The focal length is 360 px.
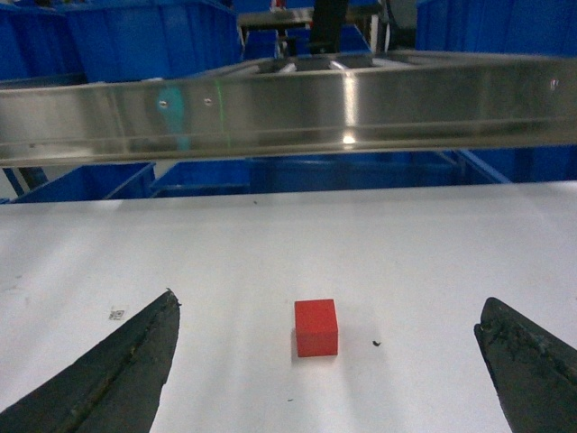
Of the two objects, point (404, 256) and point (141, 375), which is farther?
point (404, 256)

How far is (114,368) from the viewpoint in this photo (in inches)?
2.77

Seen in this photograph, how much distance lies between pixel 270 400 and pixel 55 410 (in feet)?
0.824

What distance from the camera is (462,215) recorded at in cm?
48.9

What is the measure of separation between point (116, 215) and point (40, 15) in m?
0.680

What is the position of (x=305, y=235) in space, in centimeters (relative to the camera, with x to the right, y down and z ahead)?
(1.1, 1.4, 46.7)

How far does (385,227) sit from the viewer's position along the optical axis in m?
0.474

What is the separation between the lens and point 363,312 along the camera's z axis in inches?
14.05

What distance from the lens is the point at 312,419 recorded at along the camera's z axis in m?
0.273

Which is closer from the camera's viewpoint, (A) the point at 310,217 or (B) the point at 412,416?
(B) the point at 412,416

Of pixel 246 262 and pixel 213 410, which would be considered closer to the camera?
pixel 213 410

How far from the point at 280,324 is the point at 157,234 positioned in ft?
0.774

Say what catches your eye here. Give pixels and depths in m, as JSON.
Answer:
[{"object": "magnetic block", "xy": [315, 327], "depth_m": 0.300}, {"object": "white tabletop", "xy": [271, 243], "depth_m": 0.457}]

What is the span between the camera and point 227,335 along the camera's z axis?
13.53 inches

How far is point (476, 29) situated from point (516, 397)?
0.977 m

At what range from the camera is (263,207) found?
527mm

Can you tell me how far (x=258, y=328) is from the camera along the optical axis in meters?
0.348

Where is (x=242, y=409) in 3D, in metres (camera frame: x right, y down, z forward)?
(-0.042, 0.144, 0.283)
